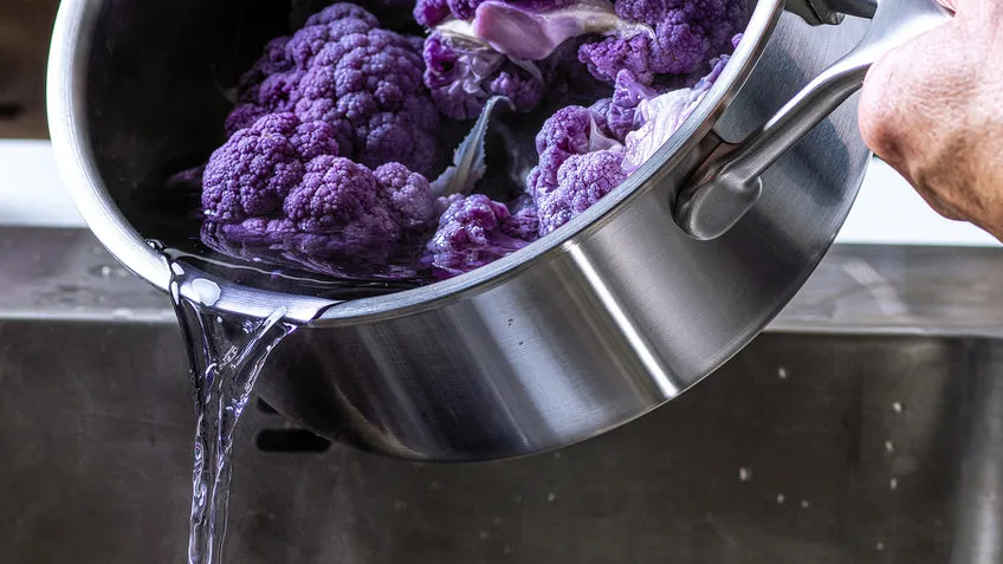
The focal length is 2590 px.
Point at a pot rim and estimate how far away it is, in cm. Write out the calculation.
Pixel: (442, 289)
Endpoints: (57, 147), (778, 15)
Apparent size = √((778 - 57)² + (147 - 15)²) = 733 px
Physical size ≈ 18.7 cm
Distance = focal length × physical size / apparent size = 2590 × 18.7 / 733 = 66.1 cm
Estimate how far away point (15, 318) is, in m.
0.788
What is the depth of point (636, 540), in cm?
80.3
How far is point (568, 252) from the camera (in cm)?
62.0
